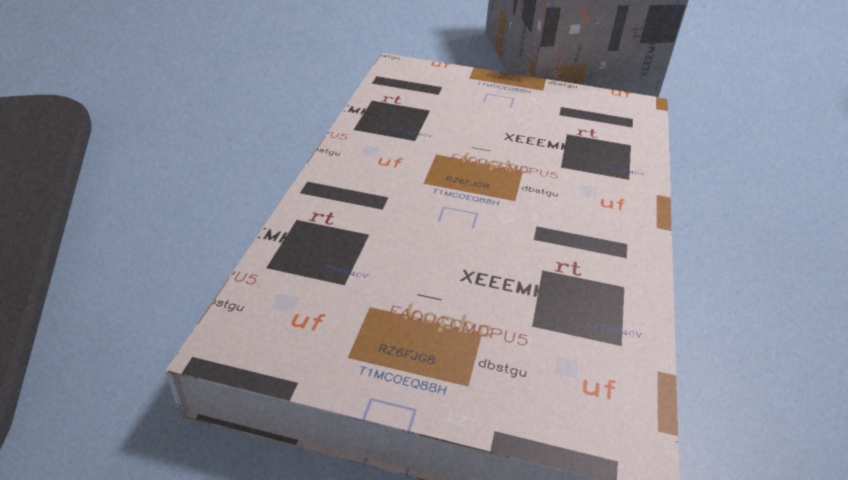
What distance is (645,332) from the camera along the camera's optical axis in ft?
0.715

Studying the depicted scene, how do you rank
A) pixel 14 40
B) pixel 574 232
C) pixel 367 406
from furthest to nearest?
pixel 14 40
pixel 574 232
pixel 367 406

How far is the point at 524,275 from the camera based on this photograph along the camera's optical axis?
235mm

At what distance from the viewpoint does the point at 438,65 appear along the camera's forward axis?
13.72 inches

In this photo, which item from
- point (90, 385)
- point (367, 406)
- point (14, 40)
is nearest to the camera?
point (367, 406)

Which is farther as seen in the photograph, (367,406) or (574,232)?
(574,232)

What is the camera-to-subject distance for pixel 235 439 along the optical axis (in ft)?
0.688

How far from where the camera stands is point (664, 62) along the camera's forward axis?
1.162 ft

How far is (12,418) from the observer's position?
0.209 metres

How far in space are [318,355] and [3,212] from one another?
0.157 meters

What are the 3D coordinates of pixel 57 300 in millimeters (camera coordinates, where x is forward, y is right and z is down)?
(249, -135, 22)

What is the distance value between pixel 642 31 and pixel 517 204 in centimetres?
13.9

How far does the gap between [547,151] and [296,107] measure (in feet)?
0.461

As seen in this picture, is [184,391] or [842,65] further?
[842,65]

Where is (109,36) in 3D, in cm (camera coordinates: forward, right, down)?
(40.9, -19.0, -12.3)

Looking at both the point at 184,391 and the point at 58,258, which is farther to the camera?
the point at 58,258

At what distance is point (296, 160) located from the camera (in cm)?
32.2

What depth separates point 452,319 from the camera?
0.218m

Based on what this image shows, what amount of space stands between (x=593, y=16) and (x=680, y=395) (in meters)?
0.190

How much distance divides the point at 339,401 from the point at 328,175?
4.29 inches

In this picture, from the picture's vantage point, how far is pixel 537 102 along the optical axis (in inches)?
12.79

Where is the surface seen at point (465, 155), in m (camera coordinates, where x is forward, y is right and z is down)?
(0.289, 0.018, -0.036)

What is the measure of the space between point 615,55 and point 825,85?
0.499ft
